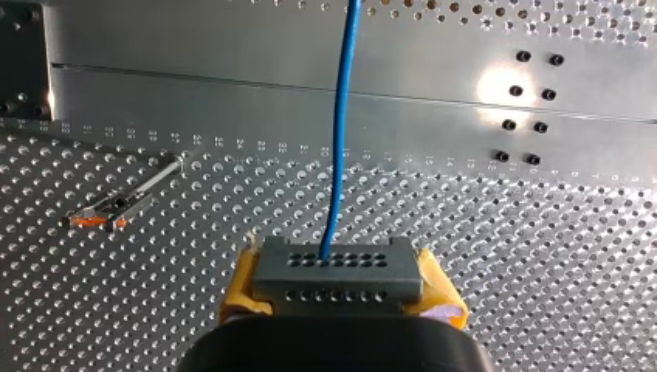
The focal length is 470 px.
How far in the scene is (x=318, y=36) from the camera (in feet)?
1.339

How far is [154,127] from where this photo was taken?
43.2 cm

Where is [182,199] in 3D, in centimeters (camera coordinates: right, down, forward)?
(-14.4, 0.0, 45.3)

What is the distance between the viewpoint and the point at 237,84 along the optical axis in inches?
16.65

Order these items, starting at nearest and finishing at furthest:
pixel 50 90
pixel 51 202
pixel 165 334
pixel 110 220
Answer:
pixel 110 220 → pixel 50 90 → pixel 51 202 → pixel 165 334

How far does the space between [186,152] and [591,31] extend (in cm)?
37.8

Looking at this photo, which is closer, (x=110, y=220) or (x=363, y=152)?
(x=110, y=220)

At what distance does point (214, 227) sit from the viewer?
46.3 centimetres

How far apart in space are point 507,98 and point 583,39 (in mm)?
79

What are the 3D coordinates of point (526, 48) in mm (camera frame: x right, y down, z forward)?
(172, -132, 413)

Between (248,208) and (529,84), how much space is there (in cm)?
28.5

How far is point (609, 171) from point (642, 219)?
0.064 m

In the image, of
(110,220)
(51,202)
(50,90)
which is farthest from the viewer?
(51,202)

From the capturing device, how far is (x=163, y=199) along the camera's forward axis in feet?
1.485

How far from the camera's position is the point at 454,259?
47.5 centimetres

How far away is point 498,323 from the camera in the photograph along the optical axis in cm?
49.9

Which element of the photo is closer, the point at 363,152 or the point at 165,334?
the point at 363,152

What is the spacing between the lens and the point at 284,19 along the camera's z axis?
404mm

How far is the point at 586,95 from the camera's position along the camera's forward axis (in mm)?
425

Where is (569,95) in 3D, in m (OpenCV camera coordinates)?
(0.217, -0.094, 0.425)

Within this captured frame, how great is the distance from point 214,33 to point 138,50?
0.069 meters

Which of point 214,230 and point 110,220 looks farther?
point 214,230

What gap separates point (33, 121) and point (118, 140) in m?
0.077
